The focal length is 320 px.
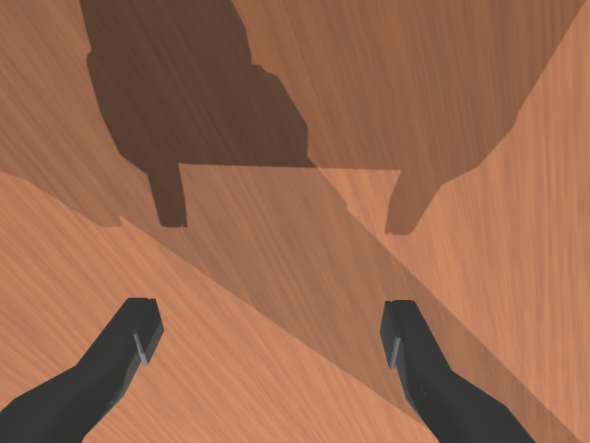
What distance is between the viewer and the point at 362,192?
4.81 inches

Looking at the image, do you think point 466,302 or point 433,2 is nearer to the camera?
point 433,2

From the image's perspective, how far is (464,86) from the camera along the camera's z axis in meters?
0.103

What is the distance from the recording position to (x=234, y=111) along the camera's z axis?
109 mm

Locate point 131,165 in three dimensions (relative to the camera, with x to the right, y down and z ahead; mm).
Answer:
(-61, -21, 121)

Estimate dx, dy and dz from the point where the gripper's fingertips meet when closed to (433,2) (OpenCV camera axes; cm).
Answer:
(4.8, -9.5, -2.0)

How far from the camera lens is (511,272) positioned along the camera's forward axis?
0.138m

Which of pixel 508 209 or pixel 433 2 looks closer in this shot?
pixel 433 2

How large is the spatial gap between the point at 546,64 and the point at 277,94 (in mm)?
83

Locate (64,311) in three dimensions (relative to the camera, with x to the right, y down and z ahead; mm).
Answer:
(-114, 44, 160)

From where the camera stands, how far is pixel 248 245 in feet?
0.446

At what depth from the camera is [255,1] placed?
0.094m

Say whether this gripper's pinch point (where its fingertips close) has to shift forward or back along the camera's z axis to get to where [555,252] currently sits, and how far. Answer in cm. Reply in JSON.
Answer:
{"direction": "forward", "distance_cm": 1.9}

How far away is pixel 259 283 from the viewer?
0.146m

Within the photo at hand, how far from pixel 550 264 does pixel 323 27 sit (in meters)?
0.130

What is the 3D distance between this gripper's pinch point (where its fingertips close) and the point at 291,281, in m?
0.033

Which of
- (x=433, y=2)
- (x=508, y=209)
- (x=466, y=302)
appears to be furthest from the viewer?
(x=466, y=302)

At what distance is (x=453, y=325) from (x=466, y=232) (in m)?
0.052

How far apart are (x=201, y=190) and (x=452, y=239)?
0.334 ft

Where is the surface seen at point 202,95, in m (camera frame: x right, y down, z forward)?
(-0.031, -0.042, 0.107)

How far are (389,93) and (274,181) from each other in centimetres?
4.9

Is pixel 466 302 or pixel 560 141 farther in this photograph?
pixel 466 302

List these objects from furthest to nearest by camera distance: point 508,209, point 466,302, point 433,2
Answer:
point 466,302
point 508,209
point 433,2

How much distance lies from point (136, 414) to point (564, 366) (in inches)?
9.60

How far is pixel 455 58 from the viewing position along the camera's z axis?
0.099 metres

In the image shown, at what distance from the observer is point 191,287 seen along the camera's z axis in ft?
0.488
